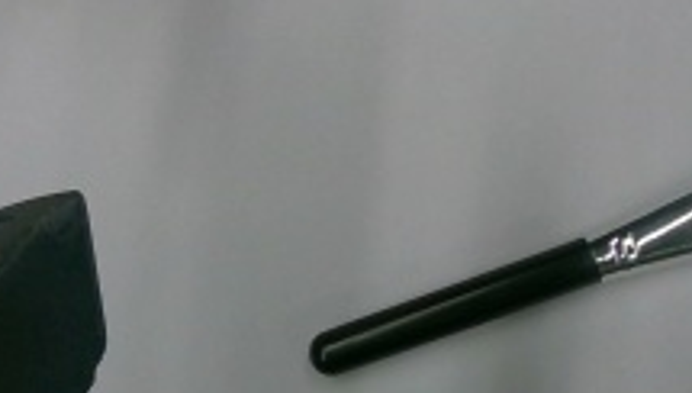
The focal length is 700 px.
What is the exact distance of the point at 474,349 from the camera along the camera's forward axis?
17.8 centimetres

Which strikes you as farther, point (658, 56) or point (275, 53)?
point (275, 53)

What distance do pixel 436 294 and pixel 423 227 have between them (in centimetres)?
2.0

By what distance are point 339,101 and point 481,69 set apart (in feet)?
0.130

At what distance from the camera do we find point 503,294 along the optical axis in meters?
0.170

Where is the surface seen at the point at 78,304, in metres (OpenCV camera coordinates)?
(-0.029, 0.012, 0.077)

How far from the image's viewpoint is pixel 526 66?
0.611ft

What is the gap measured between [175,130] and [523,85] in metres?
0.099

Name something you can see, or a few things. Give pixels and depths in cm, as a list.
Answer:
- brush (532, 285): 16.9 cm

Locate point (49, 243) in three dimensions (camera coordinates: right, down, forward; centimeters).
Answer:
(-3.0, 0.5, 7.3)

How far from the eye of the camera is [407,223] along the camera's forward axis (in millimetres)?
187

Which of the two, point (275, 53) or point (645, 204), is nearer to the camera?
point (645, 204)

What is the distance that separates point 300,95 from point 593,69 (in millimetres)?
79

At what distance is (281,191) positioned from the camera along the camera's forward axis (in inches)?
7.74

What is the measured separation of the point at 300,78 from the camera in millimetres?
200

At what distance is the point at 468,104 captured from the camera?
0.188 m

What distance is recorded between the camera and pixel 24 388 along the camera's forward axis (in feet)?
0.221
